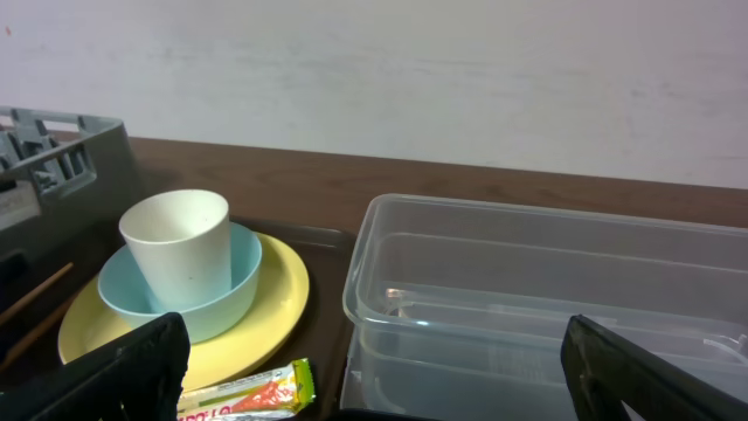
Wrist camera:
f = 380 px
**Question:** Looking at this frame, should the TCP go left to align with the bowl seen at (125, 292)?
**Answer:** Yes.

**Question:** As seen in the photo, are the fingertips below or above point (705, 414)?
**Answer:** In the photo, the fingertips are above point (705, 414).

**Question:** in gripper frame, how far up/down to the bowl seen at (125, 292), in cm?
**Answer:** Go 10.6 cm down.

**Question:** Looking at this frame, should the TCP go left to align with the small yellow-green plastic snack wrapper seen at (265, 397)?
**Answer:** Yes.

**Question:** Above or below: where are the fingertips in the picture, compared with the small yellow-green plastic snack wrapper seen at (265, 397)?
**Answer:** In the picture, the fingertips are above the small yellow-green plastic snack wrapper seen at (265, 397).

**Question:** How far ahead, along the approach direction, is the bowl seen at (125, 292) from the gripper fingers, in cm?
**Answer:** I'd say 16.1 cm.

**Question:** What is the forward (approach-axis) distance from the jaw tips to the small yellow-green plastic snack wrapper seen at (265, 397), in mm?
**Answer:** It's 96 mm.

